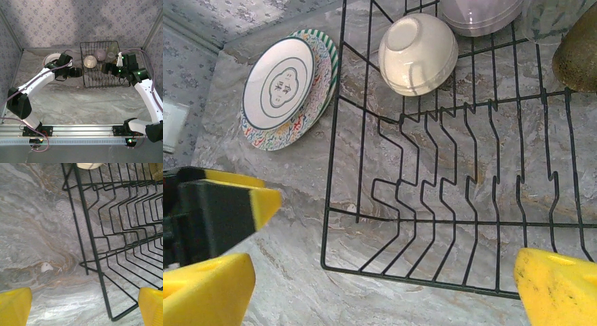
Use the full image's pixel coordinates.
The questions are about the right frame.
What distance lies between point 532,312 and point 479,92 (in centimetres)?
33.0

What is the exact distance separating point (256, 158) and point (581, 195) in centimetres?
56.1

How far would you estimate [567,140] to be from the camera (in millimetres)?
304

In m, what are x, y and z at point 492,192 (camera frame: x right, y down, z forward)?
(0.140, 0.036, 0.329)

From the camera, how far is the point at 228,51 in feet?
2.402

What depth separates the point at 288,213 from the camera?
484mm

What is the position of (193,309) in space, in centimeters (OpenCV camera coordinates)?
(-4.7, 3.6, 6.6)

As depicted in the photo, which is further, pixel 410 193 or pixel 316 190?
pixel 316 190

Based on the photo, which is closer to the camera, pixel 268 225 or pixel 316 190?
pixel 316 190

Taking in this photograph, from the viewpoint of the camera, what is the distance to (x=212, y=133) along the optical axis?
671 millimetres

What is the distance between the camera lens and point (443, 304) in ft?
1.073

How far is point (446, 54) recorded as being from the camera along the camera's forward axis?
0.346 meters

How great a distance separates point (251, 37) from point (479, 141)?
2.173 feet

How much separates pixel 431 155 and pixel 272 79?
1.292 ft

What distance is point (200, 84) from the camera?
0.761 meters

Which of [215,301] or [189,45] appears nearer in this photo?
[215,301]

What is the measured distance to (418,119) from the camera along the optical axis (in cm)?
39.6
